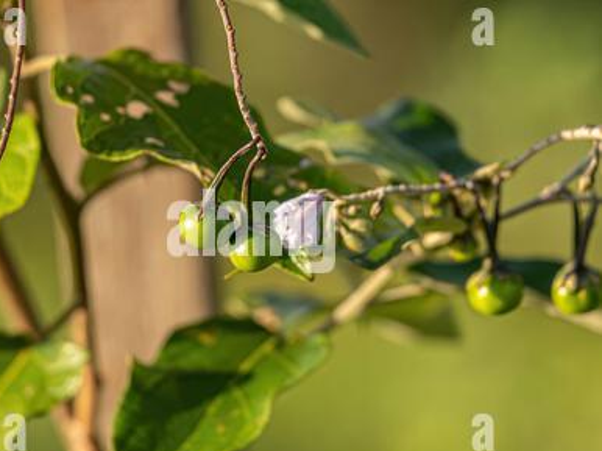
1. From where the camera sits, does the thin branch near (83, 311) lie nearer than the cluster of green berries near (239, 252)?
Nope.
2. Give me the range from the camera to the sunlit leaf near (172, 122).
Approximately 36.6 cm.
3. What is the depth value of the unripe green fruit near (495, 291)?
Approximately 38.0 cm.
